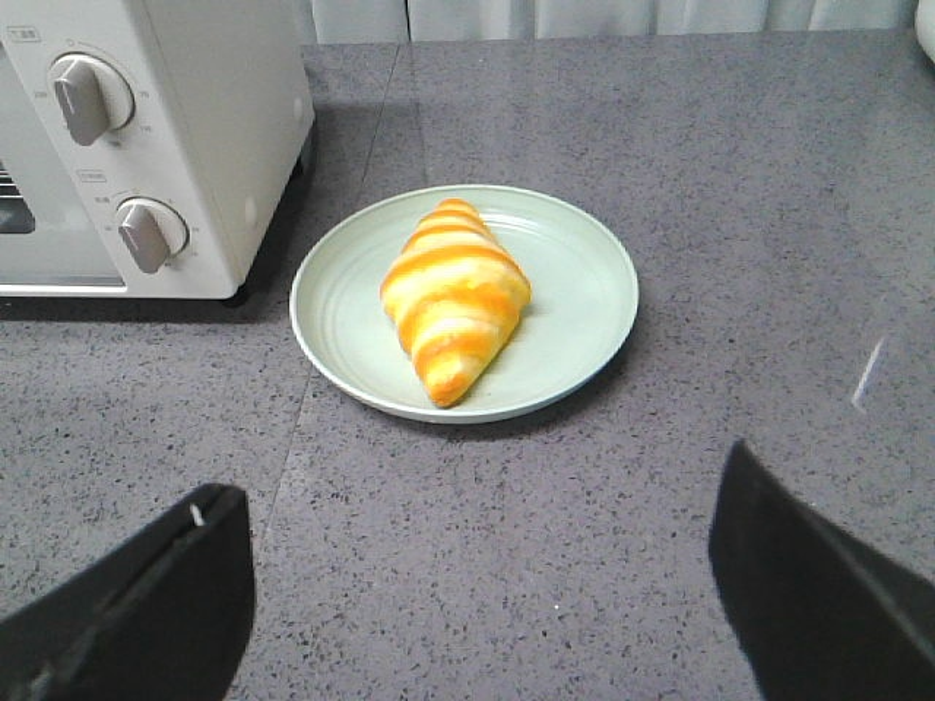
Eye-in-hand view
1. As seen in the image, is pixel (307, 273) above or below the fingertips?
Pixel (307, 273) appears above the fingertips in the image.
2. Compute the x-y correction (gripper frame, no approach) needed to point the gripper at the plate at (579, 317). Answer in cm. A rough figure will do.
Move the gripper 6 cm right and 7 cm down.
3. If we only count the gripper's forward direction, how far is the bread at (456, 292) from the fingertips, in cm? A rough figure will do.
Roughly 26 cm.
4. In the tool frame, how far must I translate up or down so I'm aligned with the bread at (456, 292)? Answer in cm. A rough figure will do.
The up/down move of the end effector in its own frame that lines it up with the bread at (456, 292) is 4 cm down.
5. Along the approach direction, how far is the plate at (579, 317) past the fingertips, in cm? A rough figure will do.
Still 30 cm.
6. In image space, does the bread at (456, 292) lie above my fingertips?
Yes.
